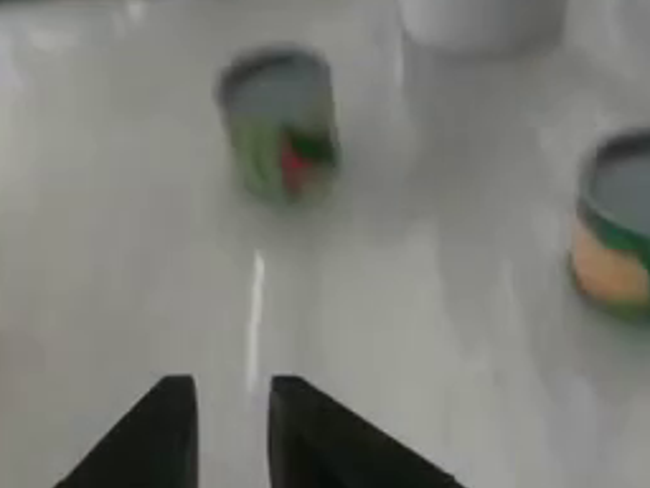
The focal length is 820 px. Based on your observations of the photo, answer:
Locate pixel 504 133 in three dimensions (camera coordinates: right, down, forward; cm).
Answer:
(9.5, -6.1, 48.3)

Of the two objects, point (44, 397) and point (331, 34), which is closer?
point (44, 397)

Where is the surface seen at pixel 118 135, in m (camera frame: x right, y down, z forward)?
(-0.134, -0.070, 0.520)

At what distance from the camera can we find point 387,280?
421mm

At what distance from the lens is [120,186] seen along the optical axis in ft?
1.600

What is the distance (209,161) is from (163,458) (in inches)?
16.75

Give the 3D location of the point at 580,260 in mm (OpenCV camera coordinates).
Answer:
(109, 8, 391)

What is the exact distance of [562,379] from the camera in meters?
0.377

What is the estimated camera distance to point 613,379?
1.231 ft

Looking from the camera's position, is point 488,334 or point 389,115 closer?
point 488,334

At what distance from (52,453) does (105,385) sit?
43 mm

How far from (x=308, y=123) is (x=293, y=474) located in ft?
1.172

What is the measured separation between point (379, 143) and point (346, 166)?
24mm

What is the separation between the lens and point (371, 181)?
18.42 inches

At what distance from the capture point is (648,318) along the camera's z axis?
38.7 centimetres

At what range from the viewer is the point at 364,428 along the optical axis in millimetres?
90

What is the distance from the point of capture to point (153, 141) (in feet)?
1.679

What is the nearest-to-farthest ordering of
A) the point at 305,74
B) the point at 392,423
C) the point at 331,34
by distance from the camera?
the point at 392,423 < the point at 305,74 < the point at 331,34

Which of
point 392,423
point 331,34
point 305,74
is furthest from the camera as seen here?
point 331,34

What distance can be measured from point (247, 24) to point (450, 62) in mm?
147

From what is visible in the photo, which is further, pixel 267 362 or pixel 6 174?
pixel 6 174

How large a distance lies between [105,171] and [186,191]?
60 mm

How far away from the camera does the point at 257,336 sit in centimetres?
40.5
